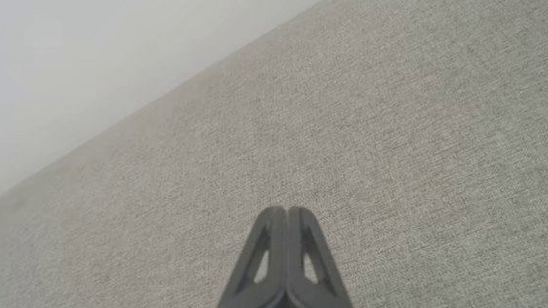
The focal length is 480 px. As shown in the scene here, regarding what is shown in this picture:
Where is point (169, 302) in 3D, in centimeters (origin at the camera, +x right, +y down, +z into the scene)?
(-5.1, 7.2, 23.4)

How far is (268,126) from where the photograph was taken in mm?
286

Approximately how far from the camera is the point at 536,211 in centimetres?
16.7

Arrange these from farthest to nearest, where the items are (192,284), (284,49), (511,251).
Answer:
(284,49) > (192,284) > (511,251)

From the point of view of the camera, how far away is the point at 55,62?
60.2cm

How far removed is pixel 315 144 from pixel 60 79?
478 mm

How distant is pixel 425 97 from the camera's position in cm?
23.2

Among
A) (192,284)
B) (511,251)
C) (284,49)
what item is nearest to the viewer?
(511,251)

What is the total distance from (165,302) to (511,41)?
8.28 inches

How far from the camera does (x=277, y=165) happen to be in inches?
10.10

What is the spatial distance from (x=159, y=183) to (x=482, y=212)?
201 millimetres

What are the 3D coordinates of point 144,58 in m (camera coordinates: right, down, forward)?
(-0.165, -0.121, 0.605)

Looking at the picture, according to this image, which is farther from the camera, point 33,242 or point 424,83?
point 33,242

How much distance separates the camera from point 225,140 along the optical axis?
0.993 ft

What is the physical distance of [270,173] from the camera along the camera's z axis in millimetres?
257

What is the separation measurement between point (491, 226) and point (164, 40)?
500mm

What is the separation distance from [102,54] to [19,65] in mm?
107

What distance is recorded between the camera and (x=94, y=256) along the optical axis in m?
0.297

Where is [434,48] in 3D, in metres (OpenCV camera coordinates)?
(0.086, -0.056, 0.254)

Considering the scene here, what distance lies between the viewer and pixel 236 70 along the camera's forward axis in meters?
0.374

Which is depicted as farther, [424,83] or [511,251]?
[424,83]

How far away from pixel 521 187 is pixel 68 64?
0.569 metres

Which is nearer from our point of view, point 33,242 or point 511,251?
point 511,251
